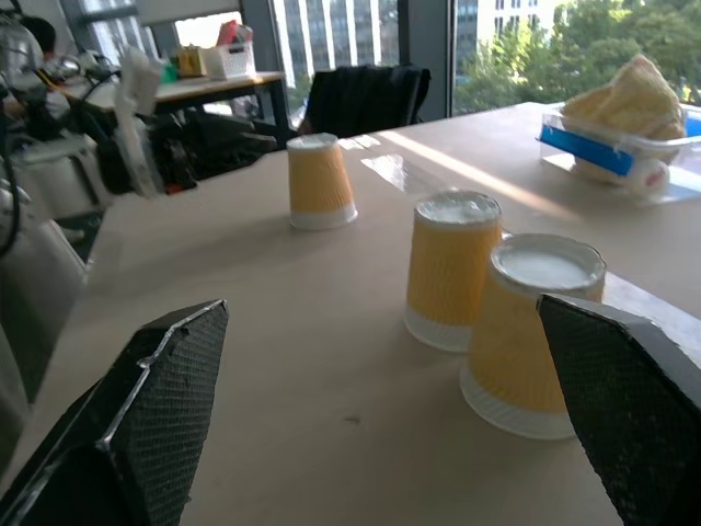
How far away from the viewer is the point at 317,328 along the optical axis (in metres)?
0.313

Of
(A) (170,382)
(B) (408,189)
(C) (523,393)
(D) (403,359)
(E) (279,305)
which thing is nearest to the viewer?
(A) (170,382)

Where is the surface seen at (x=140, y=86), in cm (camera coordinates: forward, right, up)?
(33.9, -16.1, 14.1)

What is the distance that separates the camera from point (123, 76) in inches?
13.26

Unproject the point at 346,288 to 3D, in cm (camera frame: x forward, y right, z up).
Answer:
(35.3, 0.2, -2.0)

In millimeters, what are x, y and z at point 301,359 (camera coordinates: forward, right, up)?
(285, -28, -63)

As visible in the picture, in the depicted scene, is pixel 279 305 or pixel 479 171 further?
pixel 479 171

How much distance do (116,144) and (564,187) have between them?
0.457m

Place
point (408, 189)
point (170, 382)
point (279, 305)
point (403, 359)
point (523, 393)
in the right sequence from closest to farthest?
1. point (170, 382)
2. point (523, 393)
3. point (403, 359)
4. point (279, 305)
5. point (408, 189)

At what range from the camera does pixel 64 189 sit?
0.358 meters

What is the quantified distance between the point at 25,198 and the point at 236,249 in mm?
180

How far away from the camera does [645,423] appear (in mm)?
66

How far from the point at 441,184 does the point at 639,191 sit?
0.205 metres

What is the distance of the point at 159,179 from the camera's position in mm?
370

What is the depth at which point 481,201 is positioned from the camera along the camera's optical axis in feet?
0.905

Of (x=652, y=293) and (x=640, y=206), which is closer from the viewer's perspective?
(x=652, y=293)

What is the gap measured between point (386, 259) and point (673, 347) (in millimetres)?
322

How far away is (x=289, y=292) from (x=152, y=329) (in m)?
0.283

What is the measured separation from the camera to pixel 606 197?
1.486 ft

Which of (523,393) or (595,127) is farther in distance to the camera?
(595,127)

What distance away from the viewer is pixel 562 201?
1.499 feet

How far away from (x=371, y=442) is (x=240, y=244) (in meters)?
0.277

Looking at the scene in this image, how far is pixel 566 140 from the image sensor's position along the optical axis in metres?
0.495
